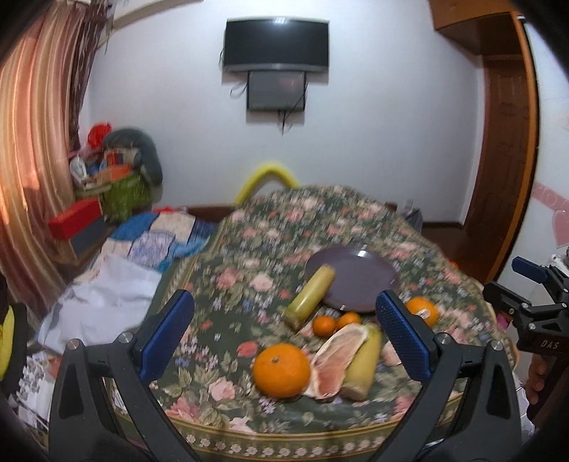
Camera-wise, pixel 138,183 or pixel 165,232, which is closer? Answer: pixel 165,232
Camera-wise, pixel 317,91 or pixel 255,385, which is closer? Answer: pixel 255,385
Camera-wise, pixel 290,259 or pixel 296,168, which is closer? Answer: pixel 290,259
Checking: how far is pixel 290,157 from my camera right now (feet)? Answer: ~5.1 feet
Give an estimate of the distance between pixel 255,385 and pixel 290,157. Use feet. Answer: ~5.0 feet
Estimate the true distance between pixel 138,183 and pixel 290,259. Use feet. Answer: ~4.8 feet
